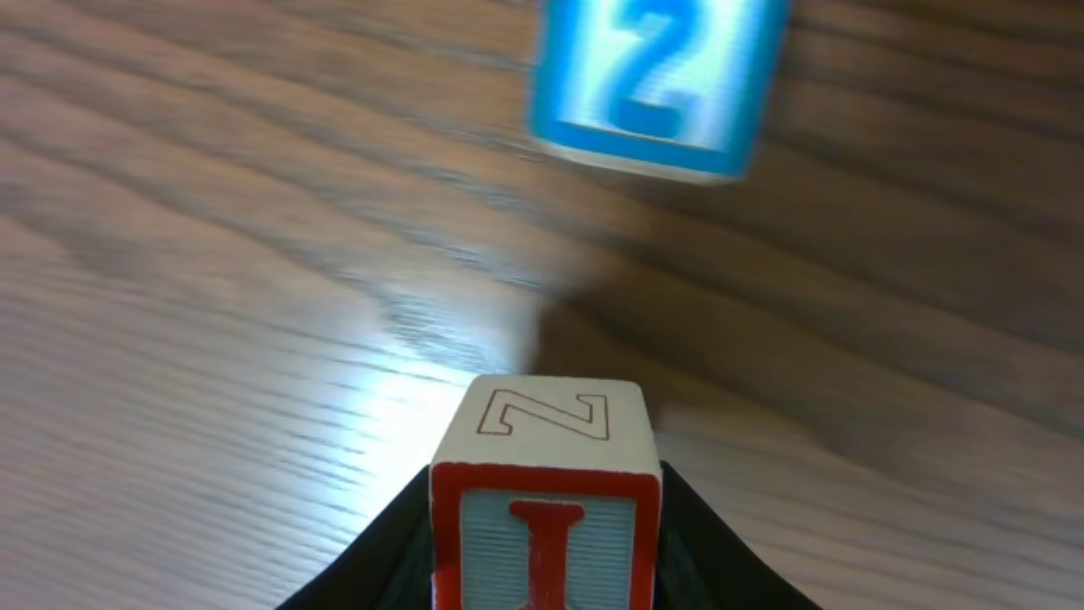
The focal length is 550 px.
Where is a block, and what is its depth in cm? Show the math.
Pixel: (544, 471)
Edges: (431, 493), (661, 493)
Span in pixels = 661 - 431 = 230 px
Real span ~ 3.0 cm
Depth = focal length * real span / span in pixels = 550 * 3.0 / 230 = 7.2 cm
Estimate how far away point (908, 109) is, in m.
0.098
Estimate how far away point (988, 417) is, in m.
0.104
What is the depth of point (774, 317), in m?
0.108
